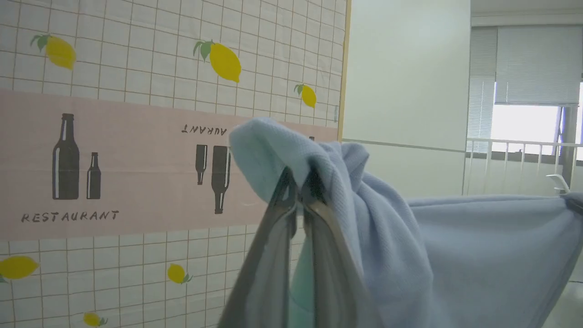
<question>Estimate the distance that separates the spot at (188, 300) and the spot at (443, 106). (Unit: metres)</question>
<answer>1.530 m</answer>
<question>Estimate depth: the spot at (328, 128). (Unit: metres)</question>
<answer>0.805 m</answer>
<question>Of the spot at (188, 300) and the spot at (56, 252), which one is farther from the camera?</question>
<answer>the spot at (188, 300)</answer>
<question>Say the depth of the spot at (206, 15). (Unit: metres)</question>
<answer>0.609 m</answer>
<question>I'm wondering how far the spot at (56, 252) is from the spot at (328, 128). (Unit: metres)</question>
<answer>0.797 m</answer>
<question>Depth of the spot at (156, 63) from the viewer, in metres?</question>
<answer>0.562 m</answer>
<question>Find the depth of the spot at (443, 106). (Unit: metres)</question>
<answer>1.299 m</answer>
